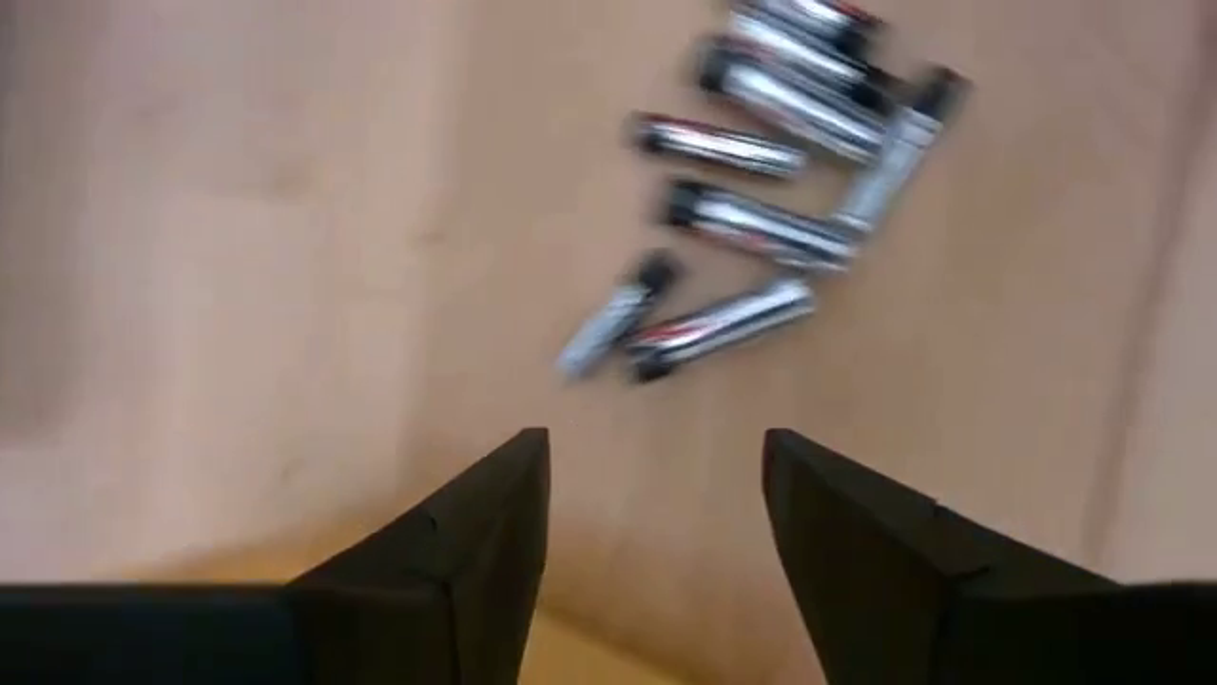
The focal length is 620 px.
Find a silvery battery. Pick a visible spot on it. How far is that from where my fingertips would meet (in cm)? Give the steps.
Where the fingertips would meet: at (670, 457), depth ~ 11.0 cm
Silvery battery: at (666, 345), depth ~ 16.4 cm
Ahead = object depth - fingertip depth = 16.4 - 11.0 = 5.4 cm
Right of the fingertips ~ 0.4 cm
Down from the fingertips ~ -2.0 cm
Distance = sqrt(ahead**2 + right**2 + down**2) = sqrt(5.4**2 + 0.4**2 + (-2.0)**2) = 5.8 cm
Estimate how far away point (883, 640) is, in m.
0.071
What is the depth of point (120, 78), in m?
0.201
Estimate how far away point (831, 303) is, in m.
0.162
